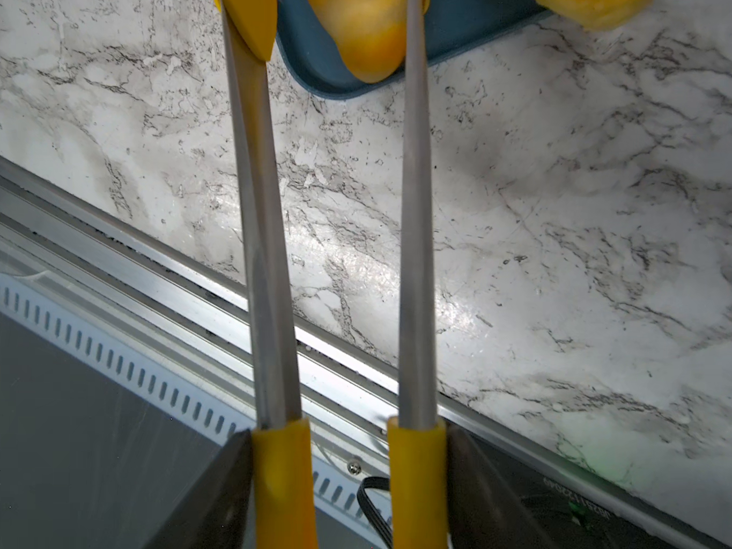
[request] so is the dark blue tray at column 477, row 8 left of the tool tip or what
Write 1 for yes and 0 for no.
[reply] 0
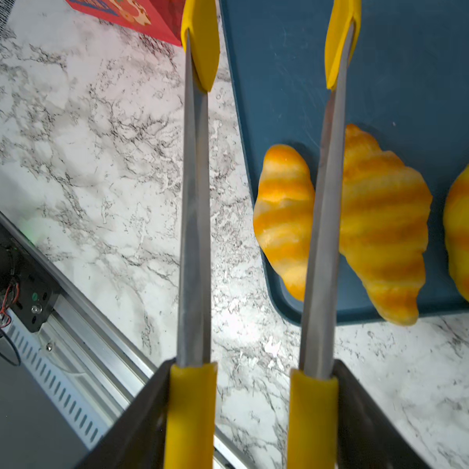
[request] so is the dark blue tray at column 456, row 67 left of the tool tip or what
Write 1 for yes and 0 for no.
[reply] 0
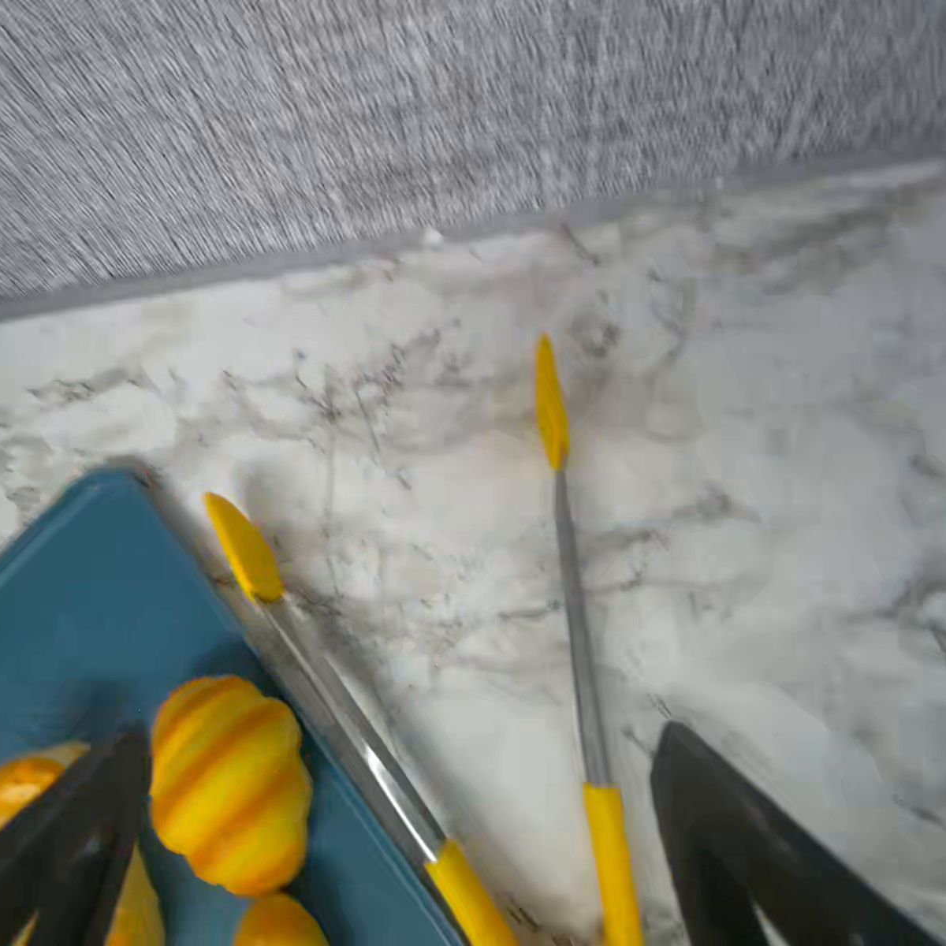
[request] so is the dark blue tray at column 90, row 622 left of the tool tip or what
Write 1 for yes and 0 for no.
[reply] 1
